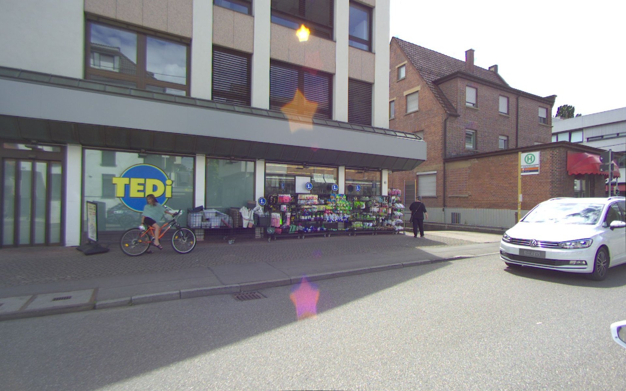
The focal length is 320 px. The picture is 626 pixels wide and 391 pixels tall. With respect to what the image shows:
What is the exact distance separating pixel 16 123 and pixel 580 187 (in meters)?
24.1

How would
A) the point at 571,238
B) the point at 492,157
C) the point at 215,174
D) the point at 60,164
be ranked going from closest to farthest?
1. the point at 571,238
2. the point at 60,164
3. the point at 215,174
4. the point at 492,157

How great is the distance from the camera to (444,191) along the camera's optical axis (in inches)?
845

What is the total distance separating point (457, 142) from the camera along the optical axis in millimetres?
22226

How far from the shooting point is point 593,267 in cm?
648

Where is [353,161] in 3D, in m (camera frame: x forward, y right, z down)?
(11.81, 1.39, -1.29)

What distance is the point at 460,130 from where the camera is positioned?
22.4 meters

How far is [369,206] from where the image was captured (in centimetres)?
1260

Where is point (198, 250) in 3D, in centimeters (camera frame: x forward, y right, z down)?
(815, -297, 129)

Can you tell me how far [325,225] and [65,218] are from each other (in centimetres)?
749

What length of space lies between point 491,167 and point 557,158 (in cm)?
331

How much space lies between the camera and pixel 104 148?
8.60m

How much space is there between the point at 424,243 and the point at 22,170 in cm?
1132

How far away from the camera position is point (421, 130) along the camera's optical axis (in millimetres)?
23324

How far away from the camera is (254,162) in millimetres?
10625

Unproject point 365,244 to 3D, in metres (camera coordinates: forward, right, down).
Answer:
(9.97, 1.57, 1.39)

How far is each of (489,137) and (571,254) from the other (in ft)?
65.5

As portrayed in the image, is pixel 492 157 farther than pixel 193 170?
Yes

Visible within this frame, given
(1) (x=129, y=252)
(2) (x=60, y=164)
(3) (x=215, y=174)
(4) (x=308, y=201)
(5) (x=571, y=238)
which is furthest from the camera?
(4) (x=308, y=201)

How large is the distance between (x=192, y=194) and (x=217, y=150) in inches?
59.5

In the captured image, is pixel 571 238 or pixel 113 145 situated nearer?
pixel 571 238

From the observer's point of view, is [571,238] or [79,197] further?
[79,197]

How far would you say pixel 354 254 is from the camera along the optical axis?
844cm
